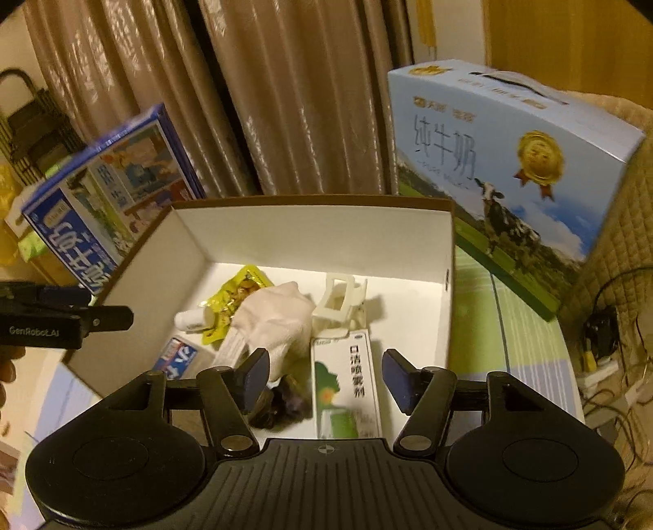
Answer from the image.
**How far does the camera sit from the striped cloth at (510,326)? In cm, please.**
28.2 cm

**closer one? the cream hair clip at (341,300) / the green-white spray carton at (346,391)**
The green-white spray carton

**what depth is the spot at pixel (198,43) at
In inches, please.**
35.3 in

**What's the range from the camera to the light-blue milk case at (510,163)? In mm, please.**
223 mm

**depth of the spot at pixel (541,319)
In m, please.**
0.276 m

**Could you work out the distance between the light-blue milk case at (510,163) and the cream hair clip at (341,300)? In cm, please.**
22.0 cm

